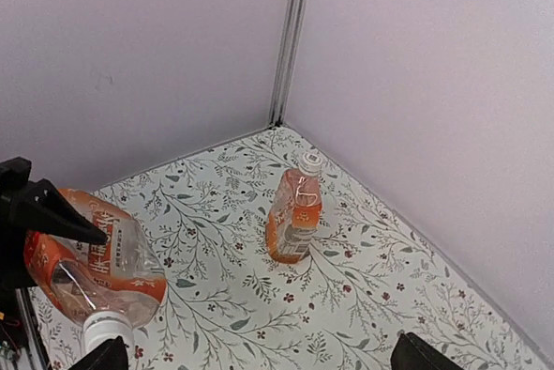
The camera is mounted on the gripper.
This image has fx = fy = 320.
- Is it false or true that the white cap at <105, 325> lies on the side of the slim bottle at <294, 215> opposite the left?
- false
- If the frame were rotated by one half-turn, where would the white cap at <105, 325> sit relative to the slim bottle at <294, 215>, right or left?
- right
